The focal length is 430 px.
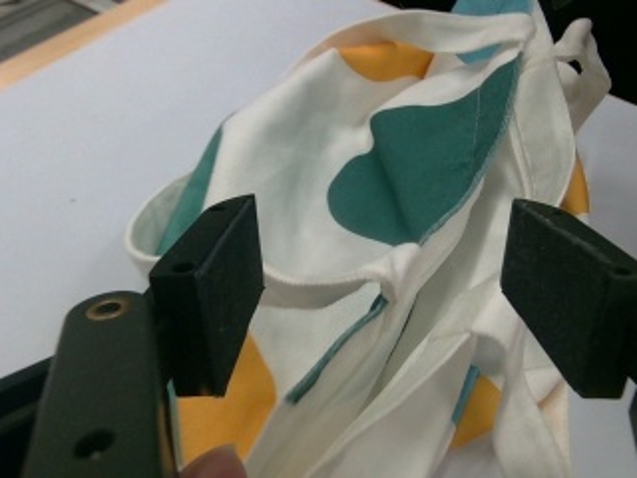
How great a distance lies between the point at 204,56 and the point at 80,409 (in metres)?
0.384

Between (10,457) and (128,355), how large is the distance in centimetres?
2.3

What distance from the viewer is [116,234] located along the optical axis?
0.927 ft

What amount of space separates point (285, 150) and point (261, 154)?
0.022 meters

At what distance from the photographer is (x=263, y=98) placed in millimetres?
248

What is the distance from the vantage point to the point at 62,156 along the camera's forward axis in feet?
1.040

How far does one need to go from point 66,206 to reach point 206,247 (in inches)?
10.11

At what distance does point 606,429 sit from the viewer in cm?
22.6

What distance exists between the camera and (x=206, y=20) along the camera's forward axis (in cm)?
41.7

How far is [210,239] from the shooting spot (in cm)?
8.4

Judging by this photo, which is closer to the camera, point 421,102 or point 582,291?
point 582,291

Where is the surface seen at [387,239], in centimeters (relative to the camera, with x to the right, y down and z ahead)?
(4.1, 0.1, 25.1)

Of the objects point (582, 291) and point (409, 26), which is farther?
point (409, 26)

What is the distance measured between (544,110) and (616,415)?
17.5 centimetres

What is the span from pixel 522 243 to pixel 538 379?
159mm

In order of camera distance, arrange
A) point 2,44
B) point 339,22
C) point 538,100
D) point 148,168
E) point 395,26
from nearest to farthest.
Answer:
point 538,100, point 395,26, point 148,168, point 339,22, point 2,44

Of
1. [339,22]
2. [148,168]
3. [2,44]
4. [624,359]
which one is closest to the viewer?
[624,359]

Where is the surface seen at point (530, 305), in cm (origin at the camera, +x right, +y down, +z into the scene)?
(4.7, 1.5, 9.2)

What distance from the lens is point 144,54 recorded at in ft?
1.262

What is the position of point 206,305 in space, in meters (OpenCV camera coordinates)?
(-0.019, 0.011, 0.075)

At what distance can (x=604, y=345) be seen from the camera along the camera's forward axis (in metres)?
0.072

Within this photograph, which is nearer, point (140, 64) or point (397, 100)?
point (397, 100)

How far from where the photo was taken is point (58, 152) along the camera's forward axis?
12.54 inches
